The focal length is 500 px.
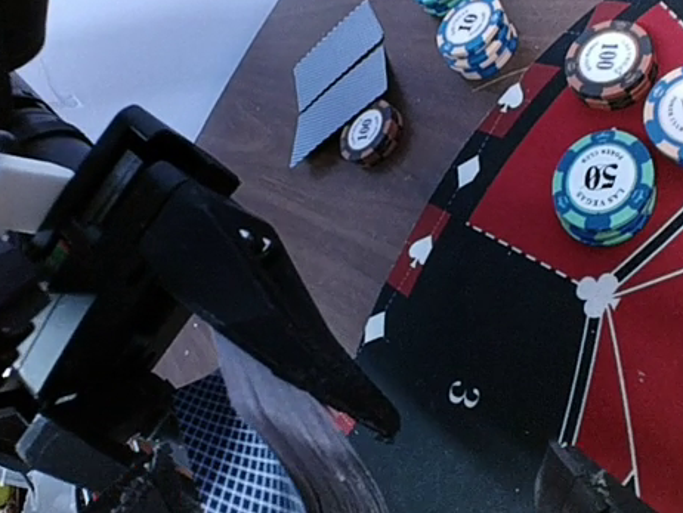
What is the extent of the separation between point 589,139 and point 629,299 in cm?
6.2

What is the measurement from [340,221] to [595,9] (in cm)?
17.6

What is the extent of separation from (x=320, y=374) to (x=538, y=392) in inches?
3.61

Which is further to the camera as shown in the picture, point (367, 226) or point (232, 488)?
point (367, 226)

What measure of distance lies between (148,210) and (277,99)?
0.32 m

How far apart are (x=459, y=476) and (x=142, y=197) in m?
0.15

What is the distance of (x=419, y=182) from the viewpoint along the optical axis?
247mm

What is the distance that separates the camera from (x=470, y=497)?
16.7cm

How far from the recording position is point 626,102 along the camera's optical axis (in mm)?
168

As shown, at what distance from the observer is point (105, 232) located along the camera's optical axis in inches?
4.28

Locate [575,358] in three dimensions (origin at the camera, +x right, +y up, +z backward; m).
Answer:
(0.080, -0.036, -0.158)

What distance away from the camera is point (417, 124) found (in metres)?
0.26

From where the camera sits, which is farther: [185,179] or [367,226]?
[367,226]

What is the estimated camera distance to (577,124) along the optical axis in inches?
7.32

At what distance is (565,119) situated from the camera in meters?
0.19

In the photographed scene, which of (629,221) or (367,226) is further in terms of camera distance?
(367,226)

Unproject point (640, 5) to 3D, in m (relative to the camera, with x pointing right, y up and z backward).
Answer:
(0.133, 0.109, -0.175)

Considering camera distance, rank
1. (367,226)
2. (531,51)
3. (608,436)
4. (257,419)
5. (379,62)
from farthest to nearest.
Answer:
(379,62)
(367,226)
(531,51)
(608,436)
(257,419)

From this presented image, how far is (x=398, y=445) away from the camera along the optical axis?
19.9 centimetres

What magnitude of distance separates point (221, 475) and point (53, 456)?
44 mm

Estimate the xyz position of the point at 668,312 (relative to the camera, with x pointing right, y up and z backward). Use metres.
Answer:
(0.106, -0.020, -0.138)

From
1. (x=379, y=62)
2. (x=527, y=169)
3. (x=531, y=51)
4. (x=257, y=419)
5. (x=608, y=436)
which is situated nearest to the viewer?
(x=257, y=419)

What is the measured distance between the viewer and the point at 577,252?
17.1cm
